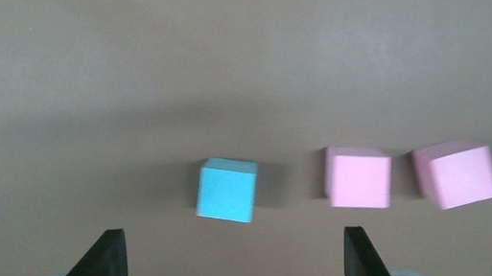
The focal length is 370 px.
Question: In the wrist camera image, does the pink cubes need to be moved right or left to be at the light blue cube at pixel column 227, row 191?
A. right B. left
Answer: B

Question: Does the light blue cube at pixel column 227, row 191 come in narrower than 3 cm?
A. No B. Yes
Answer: A

